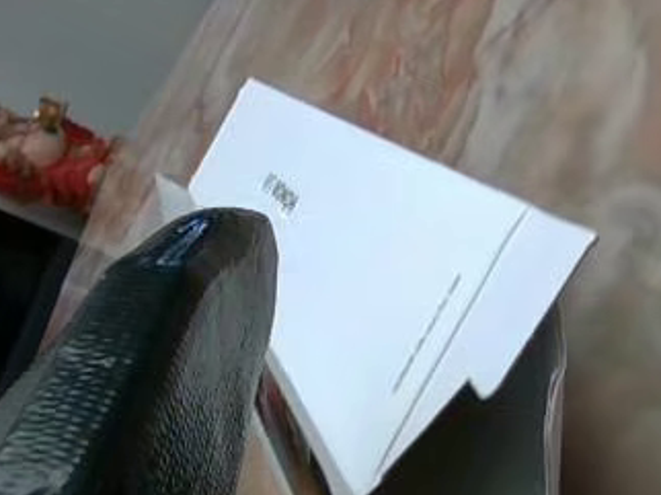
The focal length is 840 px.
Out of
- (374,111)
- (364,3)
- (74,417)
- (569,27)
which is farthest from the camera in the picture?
(364,3)

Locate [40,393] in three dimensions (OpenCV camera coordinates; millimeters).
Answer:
(-22, 11, 68)

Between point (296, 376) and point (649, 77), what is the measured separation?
10.9 centimetres

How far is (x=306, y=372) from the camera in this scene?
0.195 meters

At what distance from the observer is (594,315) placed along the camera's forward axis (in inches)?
6.87

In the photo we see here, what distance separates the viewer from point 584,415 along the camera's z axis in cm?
16.5

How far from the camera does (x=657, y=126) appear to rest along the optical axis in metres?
0.181

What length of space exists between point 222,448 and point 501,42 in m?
0.211

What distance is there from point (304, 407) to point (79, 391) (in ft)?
0.408

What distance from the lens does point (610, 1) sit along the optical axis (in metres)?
0.219

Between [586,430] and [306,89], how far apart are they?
0.311m

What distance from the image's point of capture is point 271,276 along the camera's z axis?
4.44 inches

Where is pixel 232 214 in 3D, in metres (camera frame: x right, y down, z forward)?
(-0.011, -0.004, 0.099)

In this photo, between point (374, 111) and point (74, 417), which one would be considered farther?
point (374, 111)

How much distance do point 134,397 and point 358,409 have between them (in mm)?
103

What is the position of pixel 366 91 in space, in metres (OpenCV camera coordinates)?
(0.015, -0.067, 0.359)

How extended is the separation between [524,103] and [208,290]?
0.177 meters

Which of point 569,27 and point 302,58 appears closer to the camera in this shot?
point 569,27

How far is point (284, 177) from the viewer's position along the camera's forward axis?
27.3 centimetres

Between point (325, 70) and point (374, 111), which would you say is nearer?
point (374, 111)

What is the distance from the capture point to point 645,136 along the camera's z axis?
183 mm

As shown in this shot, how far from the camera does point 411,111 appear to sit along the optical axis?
1.003ft

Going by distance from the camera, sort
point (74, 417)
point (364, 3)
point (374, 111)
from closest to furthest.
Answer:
point (74, 417), point (374, 111), point (364, 3)
